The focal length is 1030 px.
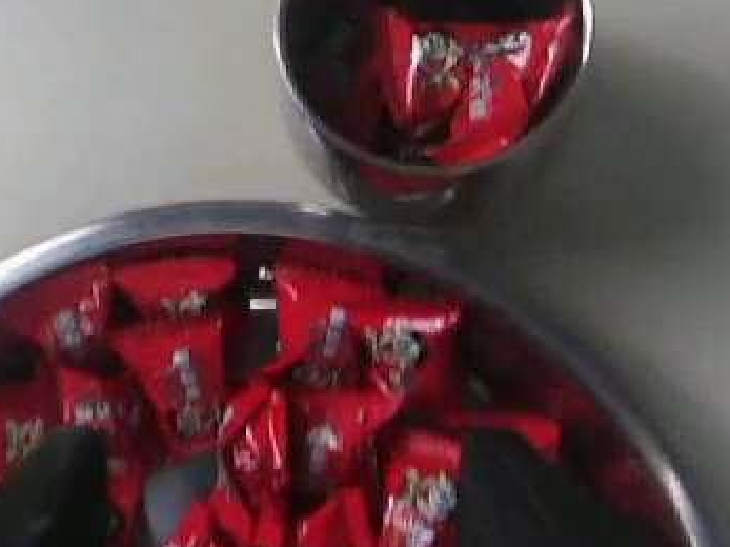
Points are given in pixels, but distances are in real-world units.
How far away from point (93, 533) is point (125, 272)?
0.16 metres

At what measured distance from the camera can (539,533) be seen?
93 millimetres

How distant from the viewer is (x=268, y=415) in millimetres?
263

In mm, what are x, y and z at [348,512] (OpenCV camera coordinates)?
(-4, 60, 263)

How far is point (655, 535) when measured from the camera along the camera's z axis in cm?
25.1

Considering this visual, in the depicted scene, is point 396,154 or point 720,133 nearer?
point 396,154

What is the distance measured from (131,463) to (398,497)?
0.233ft

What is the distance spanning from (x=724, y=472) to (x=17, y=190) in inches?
8.19

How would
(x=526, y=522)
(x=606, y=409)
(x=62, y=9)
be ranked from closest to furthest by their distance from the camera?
(x=526, y=522) < (x=606, y=409) < (x=62, y=9)

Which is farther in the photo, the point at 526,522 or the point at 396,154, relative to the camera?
the point at 396,154

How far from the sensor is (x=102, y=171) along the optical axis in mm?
296

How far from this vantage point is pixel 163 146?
0.30m

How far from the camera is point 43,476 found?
0.10 m

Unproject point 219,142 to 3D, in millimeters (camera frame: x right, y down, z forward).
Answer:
(-42, -38, 296)

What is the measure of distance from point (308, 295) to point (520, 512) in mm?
174

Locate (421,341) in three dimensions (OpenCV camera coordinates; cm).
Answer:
(1.4, 1.7, 25.9)

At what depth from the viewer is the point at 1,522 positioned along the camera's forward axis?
0.09 m

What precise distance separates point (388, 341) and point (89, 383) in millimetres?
78

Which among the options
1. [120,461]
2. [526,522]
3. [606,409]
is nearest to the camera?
[526,522]

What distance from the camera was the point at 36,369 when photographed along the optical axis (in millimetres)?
275

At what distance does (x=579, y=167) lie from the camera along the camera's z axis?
0.29m

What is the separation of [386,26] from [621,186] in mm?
91

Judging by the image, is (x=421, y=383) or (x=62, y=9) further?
(x=62, y=9)
